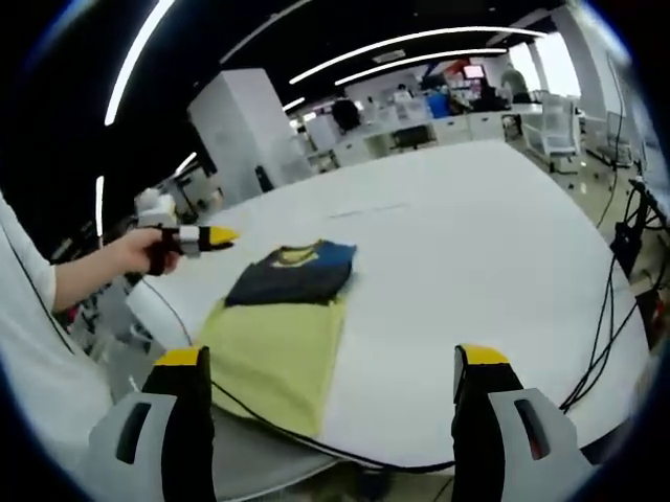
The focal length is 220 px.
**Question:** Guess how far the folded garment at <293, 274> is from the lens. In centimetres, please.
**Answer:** 50.2

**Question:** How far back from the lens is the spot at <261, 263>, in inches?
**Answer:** 24.4

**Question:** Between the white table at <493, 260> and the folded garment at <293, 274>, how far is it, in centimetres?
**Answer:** 41.1

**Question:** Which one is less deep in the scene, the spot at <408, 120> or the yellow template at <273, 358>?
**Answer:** yellow template at <273, 358>

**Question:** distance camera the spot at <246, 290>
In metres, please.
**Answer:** 0.514

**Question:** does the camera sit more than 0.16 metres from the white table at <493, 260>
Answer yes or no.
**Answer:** yes

